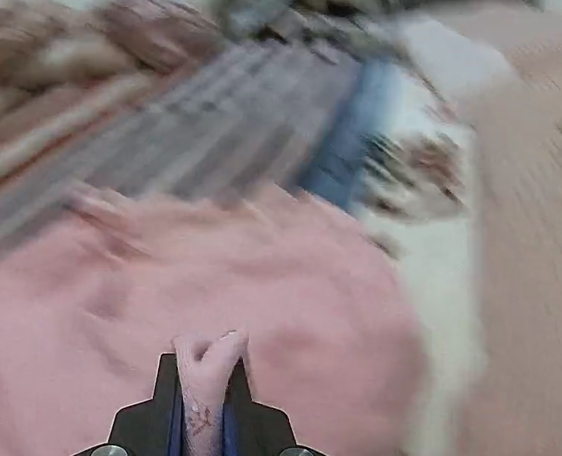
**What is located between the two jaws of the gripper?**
A fold of pink fabric is between the two jaws of the gripper.

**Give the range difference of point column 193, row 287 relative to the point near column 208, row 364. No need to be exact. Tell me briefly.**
Estimated 11 inches.

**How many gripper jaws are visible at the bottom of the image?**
Two jaws

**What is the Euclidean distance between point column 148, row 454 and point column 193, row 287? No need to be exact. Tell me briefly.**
Around 12 inches, point to point.

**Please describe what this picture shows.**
The picture is a blurred view of a gripper pinching a piece of pink fabric, with other fabrics in several colours lying beyond it.

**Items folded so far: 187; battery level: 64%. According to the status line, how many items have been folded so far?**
A total of 187 items have been folded so far.

